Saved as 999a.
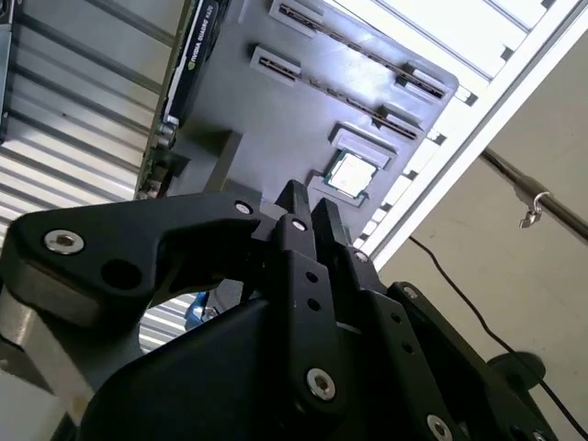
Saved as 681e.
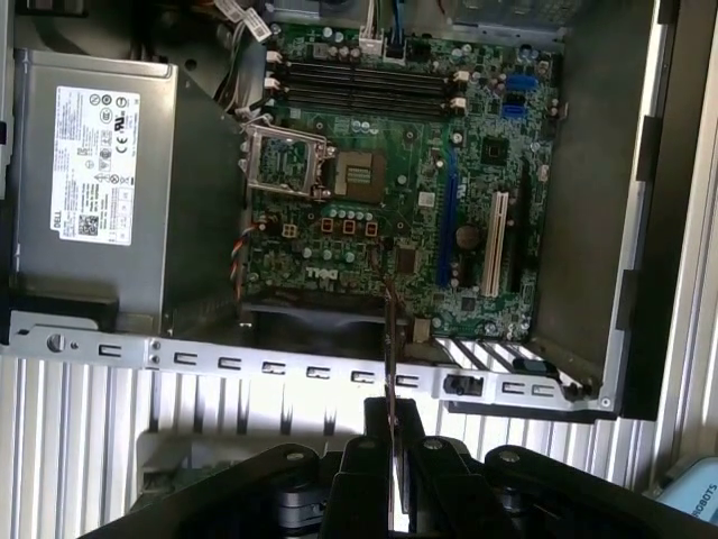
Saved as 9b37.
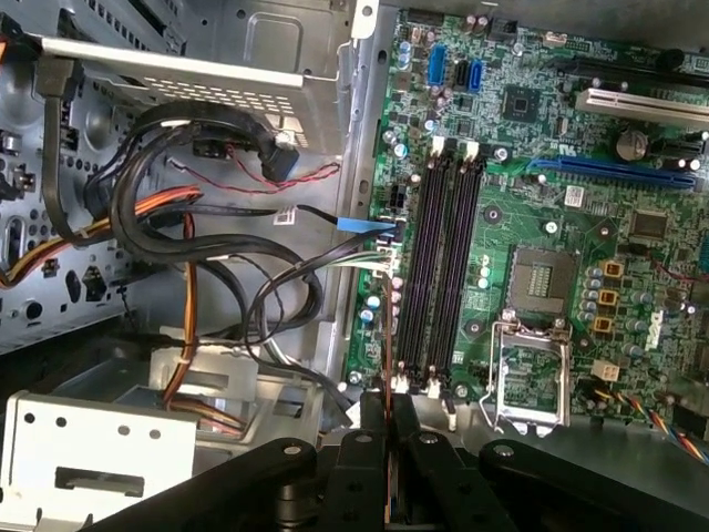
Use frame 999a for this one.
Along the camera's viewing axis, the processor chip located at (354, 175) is 12.5 in out.
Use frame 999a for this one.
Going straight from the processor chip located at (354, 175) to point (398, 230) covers 3.6 in.
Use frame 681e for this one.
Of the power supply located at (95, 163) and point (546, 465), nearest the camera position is point (546, 465).
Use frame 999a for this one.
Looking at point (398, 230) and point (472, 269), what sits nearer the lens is point (398, 230).
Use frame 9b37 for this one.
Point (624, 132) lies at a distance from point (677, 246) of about 3.4 in.
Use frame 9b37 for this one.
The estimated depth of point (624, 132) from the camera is 10.8 in.
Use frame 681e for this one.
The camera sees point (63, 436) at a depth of 15.4 in.
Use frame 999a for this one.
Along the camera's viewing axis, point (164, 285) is 3.6 in out.
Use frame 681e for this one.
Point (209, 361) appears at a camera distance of 8.6 in.
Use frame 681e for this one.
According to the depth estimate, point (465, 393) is 8.7 in from the camera.
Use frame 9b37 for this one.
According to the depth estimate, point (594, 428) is 12.0 in from the camera.
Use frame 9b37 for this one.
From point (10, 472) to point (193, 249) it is 4.4 in.
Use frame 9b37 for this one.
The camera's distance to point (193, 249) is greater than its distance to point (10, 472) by 3.0 in.
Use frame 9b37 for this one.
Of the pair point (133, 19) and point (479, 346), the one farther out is point (479, 346).
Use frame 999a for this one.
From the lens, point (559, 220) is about 16.3 in away.
